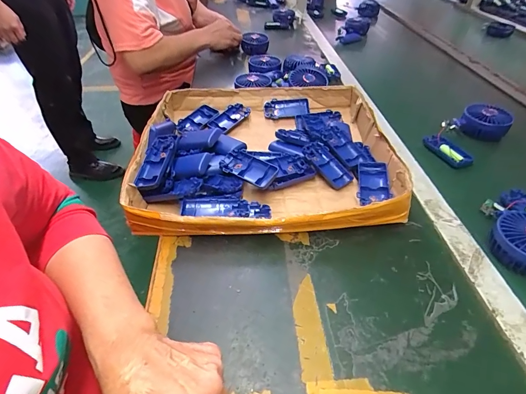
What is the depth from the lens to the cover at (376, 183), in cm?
51.6
